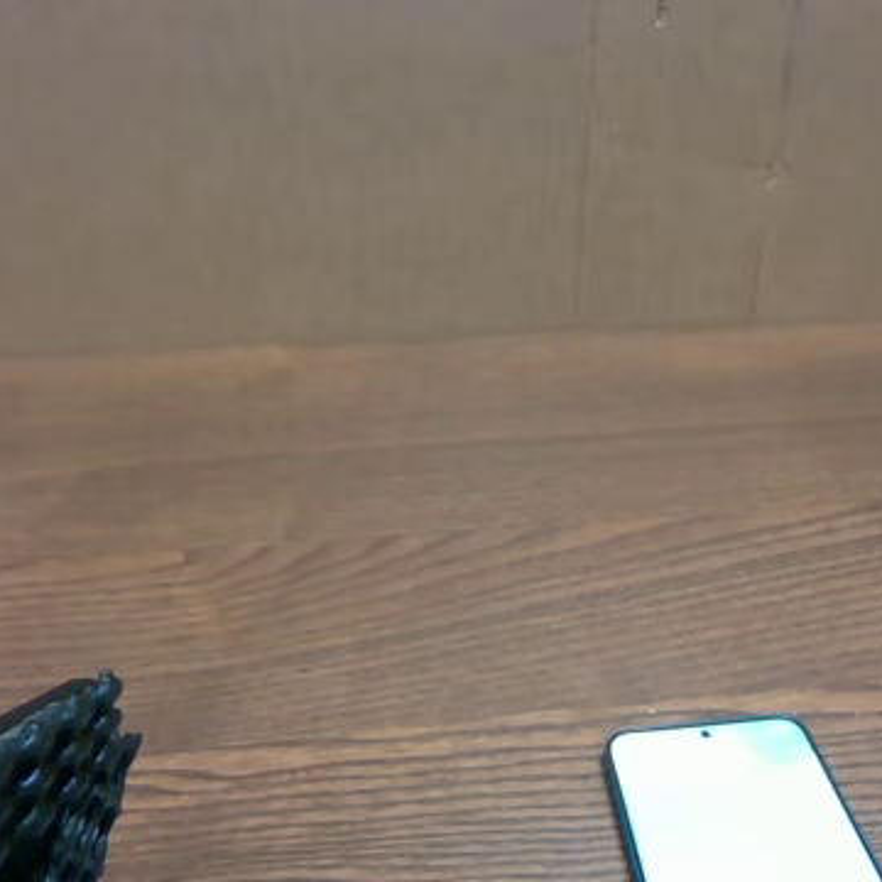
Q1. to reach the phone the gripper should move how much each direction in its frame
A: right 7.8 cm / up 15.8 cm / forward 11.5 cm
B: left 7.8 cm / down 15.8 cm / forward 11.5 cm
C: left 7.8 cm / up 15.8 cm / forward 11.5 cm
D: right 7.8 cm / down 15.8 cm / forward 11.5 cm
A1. D

